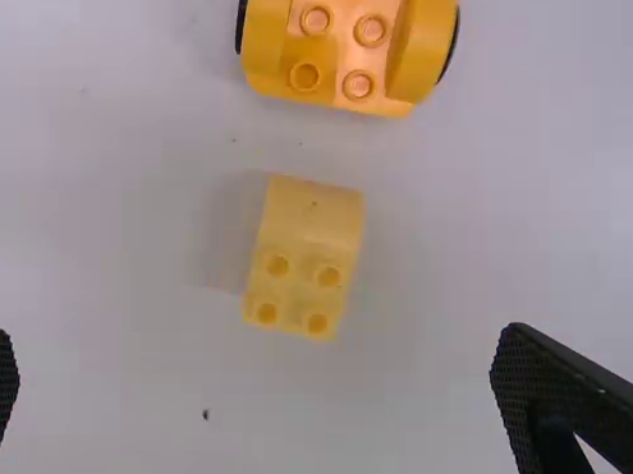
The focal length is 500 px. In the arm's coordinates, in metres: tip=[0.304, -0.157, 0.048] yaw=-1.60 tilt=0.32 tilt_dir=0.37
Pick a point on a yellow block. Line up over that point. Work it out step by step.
Yellow block: pixel (306, 257)
Spot straight below the gripper: (279, 257)
Gap right in the image ≈ 0.008 m
Gap up in the image ≈ -0.001 m
Image right, in the arm's axes = (cos(yaw), sin(yaw)) = (cos(-1.60), sin(-1.60)) = (-0.029, -1.000)
Image up, in the arm's axes = (-sin(yaw), cos(yaw)) = (1.000, -0.029)
Move = gap right × image right + gap up × image up = 0.008 × (-0.029, -1.000) + (-0.001) × (1.000, -0.029) = (-0.001, -0.008) m
New position = tip + move = (0.304, -0.157) + (-0.001, -0.008) = (0.303, -0.165) m
Distance to move = √((-0.001)² + (-0.008)²) = 0.008 m
Lined up to begin with (within 0.02 m)? 0.008 < 0.02, so yes
